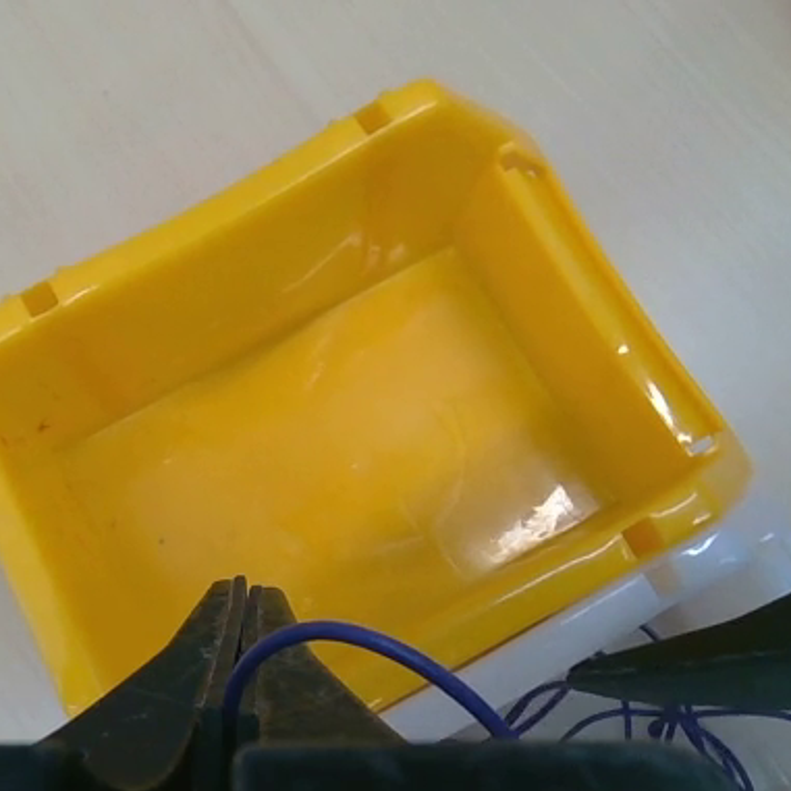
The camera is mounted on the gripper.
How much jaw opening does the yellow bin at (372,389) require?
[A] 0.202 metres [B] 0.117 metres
[B]
